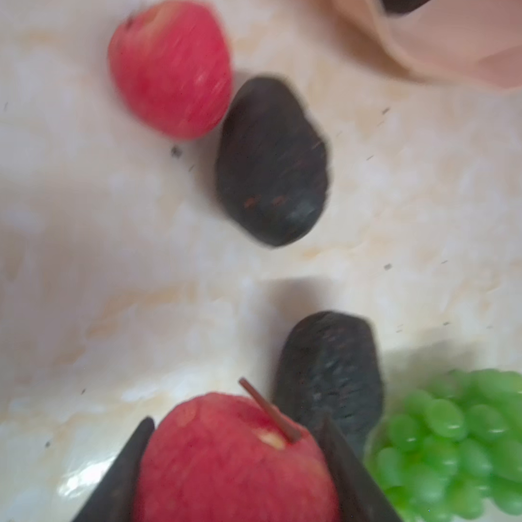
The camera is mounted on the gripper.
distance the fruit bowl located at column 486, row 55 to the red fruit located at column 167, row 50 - 25.7 centimetres
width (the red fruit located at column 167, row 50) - 5.0 centimetres
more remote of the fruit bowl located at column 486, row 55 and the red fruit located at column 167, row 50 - the fruit bowl
